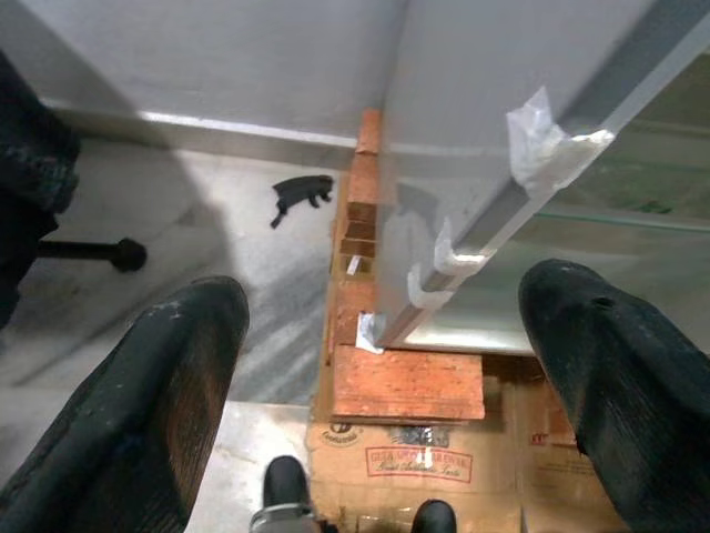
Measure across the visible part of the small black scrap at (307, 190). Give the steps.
Real span ≈ 12.1 cm
Opposite edges: (276, 205), (332, 179)
Apparent span = √((332 − 276)² + (205 − 179)²) = 62 px
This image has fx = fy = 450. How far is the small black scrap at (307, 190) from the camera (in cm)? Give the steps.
Distance = focal length × real span / apparent span = 450 × 12.1 / 62 = 87.8 cm
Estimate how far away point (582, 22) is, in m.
0.172
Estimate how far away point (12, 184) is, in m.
0.406
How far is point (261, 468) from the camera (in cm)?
70.0
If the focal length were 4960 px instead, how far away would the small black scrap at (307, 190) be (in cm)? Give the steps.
Distance = focal length × real span / apparent span = 4960 × 12.1 / 62 = 968.0 cm
